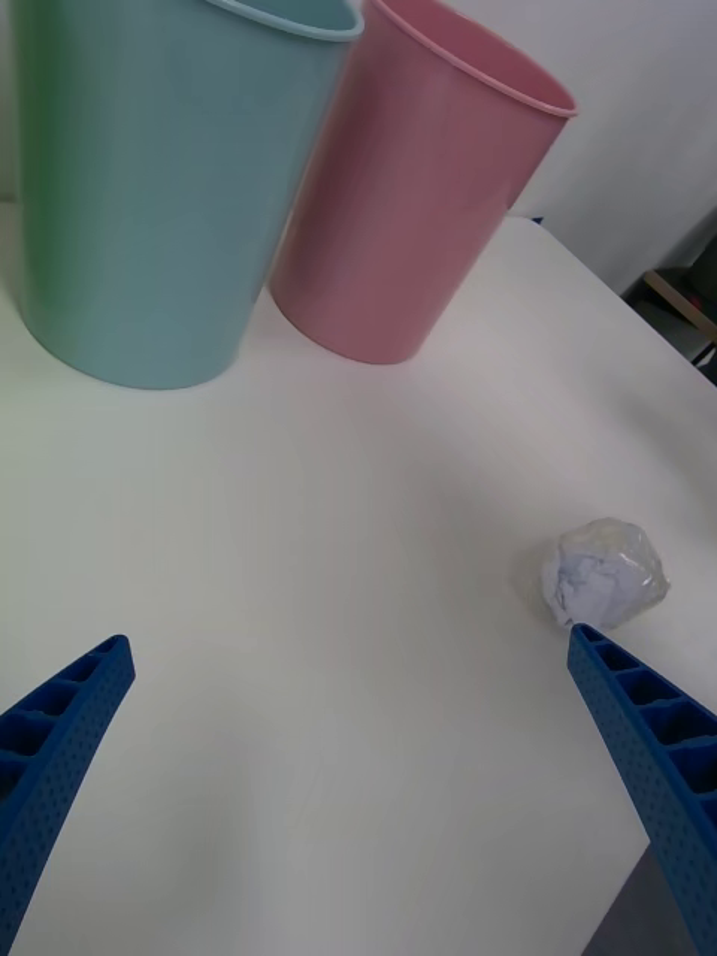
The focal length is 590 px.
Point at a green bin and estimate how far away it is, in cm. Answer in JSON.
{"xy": [157, 181], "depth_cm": 25.2}
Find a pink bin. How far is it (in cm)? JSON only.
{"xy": [426, 135], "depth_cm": 33.7}
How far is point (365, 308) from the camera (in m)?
0.429
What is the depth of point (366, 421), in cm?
42.9
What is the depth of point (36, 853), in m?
0.101
